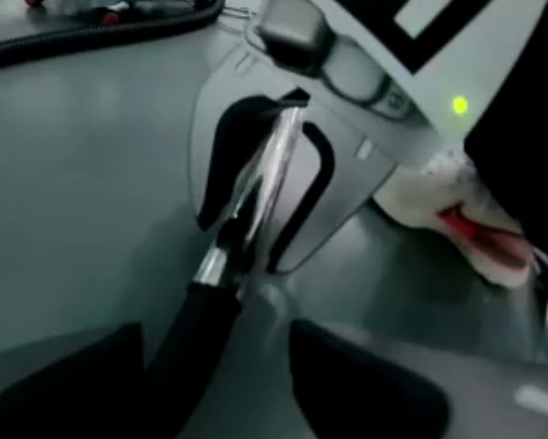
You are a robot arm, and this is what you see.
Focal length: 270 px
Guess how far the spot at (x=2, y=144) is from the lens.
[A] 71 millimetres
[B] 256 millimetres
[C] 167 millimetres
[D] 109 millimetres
C
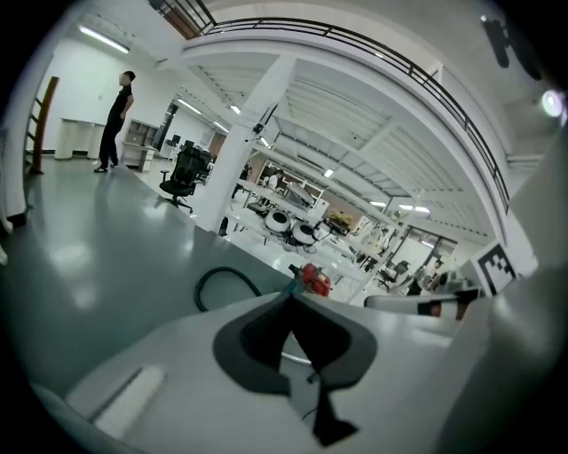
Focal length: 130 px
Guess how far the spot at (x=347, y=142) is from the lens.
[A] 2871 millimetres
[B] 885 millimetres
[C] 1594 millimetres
A
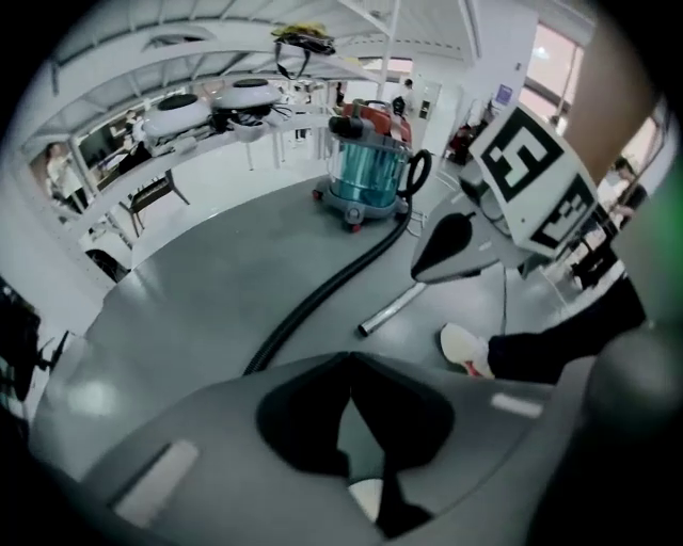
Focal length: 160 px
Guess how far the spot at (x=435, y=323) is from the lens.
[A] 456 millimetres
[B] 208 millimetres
A
